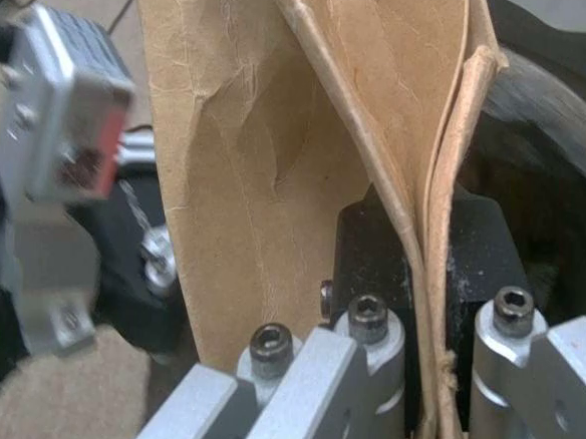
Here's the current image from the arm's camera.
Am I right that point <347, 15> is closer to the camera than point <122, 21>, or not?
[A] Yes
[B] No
[A] Yes

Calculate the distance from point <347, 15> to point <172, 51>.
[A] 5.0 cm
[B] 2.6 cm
[A] 5.0 cm

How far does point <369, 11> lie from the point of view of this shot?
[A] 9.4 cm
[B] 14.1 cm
[B] 14.1 cm

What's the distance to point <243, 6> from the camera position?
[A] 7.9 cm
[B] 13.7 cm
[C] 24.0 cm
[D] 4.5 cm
[B] 13.7 cm

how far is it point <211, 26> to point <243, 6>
1.0 cm

